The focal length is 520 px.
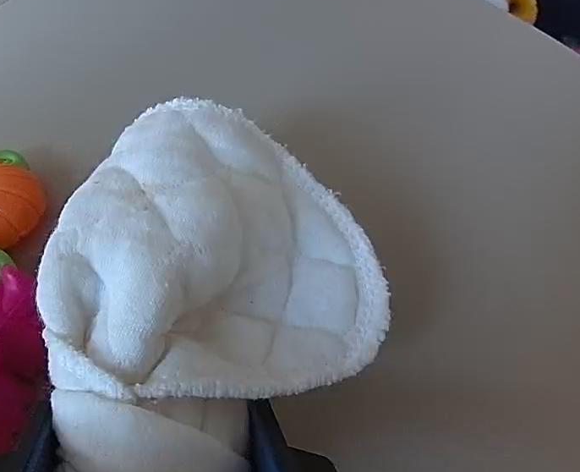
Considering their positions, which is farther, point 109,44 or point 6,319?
point 109,44

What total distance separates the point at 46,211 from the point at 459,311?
0.15 m

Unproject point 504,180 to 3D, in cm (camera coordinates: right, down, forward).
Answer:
(8.0, -2.1, 18.0)

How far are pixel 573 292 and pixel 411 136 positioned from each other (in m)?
0.08

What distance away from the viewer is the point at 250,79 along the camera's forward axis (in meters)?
0.22

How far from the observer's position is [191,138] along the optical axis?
10.2 cm

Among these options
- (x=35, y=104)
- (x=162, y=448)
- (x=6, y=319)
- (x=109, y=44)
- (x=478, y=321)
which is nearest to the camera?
(x=162, y=448)

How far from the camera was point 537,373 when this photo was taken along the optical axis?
14.0 centimetres

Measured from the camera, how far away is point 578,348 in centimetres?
14.3

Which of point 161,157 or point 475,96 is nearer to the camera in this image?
point 161,157

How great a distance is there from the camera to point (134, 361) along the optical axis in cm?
8.7

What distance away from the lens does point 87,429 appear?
0.279 ft

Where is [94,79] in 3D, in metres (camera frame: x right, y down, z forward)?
(-0.091, -0.078, 0.231)

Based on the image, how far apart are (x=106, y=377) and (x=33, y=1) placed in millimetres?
310

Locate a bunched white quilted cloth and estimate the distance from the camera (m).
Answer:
(204, 292), 0.094 m

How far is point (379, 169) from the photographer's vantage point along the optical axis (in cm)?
18.5

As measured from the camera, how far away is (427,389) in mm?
140
